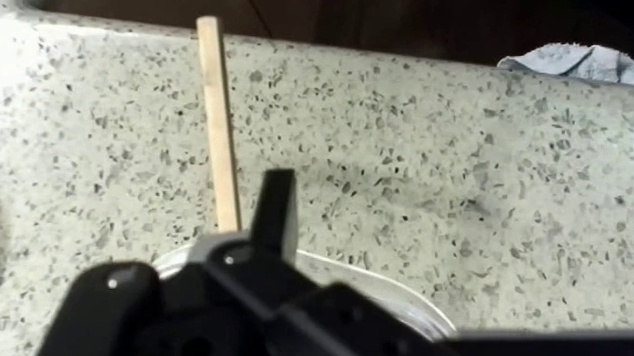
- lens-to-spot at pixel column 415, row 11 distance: 1.202m
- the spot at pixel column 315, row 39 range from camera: 1.222m
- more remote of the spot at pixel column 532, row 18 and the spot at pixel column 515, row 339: the spot at pixel column 532, row 18
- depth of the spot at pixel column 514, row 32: 1.171m
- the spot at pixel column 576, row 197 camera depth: 0.258m
